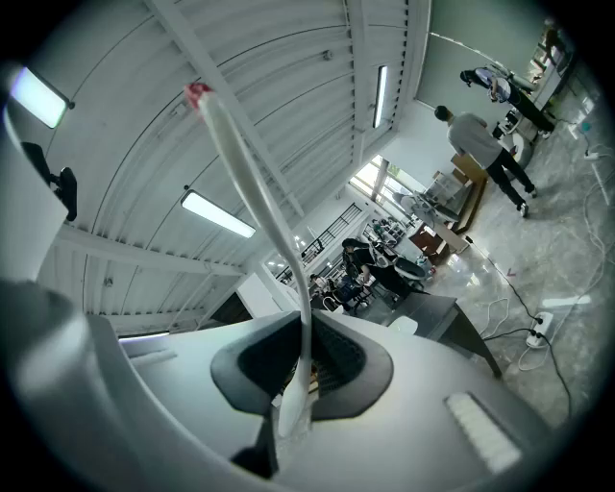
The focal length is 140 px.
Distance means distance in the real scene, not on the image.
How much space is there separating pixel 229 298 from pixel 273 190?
10.357 ft

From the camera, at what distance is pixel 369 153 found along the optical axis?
10.720 ft

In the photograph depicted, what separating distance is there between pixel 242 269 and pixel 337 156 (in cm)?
323.5

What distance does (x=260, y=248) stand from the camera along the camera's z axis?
3200 millimetres

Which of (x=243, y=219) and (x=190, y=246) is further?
(x=243, y=219)

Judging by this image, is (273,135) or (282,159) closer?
(273,135)

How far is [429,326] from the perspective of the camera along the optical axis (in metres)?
0.511

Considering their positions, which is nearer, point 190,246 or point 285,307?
point 190,246

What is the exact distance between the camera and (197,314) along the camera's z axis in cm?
299.7

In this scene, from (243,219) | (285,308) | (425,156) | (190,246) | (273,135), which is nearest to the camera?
(273,135)

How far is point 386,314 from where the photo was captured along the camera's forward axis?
8.080 ft

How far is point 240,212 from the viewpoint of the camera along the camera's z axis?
2.123 m

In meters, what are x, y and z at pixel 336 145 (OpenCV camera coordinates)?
(0.553, -1.822, 2.466)

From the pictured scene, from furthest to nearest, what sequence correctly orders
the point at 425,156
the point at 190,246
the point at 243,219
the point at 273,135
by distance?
1. the point at 425,156
2. the point at 243,219
3. the point at 190,246
4. the point at 273,135

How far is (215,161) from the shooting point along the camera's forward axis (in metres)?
1.324

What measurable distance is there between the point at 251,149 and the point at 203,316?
4016 millimetres

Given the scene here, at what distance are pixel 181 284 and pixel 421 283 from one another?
4.406 metres

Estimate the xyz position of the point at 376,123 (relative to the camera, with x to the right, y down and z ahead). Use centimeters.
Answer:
(127.0, -218.8, 213.0)

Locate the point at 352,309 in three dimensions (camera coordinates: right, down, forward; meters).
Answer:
(1.103, 1.705, 3.350)

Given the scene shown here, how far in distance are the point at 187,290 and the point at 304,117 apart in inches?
142.72

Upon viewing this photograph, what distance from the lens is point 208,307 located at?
10.301ft

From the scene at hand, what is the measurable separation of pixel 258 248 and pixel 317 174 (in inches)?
79.85

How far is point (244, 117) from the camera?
1032mm
